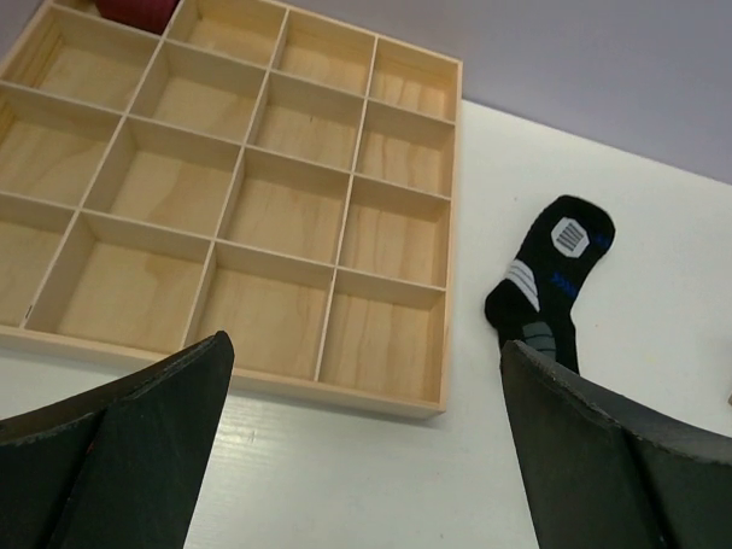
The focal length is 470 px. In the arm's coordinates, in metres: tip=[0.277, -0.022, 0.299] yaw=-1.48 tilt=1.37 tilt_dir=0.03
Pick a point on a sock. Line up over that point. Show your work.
Sock: pixel (528, 307)
Going straight down, the gripper lands at: (281, 463)
Gap right in the image ≈ 0.236 m
Gap up in the image ≈ 0.163 m
Image right, in the arm's axes = (cos(yaw), sin(yaw)) = (cos(-1.48), sin(-1.48)) = (0.091, -0.996)
Image up, in the arm's axes = (-sin(yaw), cos(yaw)) = (0.996, 0.091)
Move = gap right · image right + gap up · image up = 0.236 · (0.091, -0.996) + 0.163 · (0.996, 0.091) = (0.184, -0.220) m
Target = tip + move = (0.277, -0.022) + (0.184, -0.220) = (0.461, -0.242) m
Distance to move = √(0.184² + (-0.220)²) = 0.287 m
Lined up already (within 0.02 m)? 0.287 ≥ 0.02, so no
